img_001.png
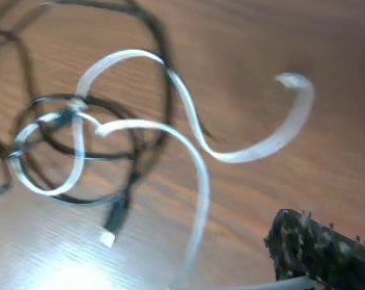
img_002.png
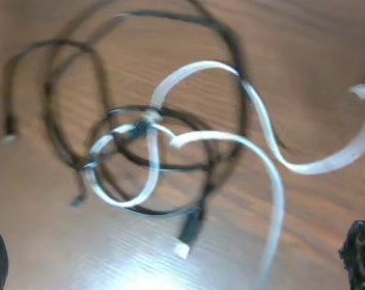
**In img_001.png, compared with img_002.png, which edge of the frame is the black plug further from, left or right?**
right

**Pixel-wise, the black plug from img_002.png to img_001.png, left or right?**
left

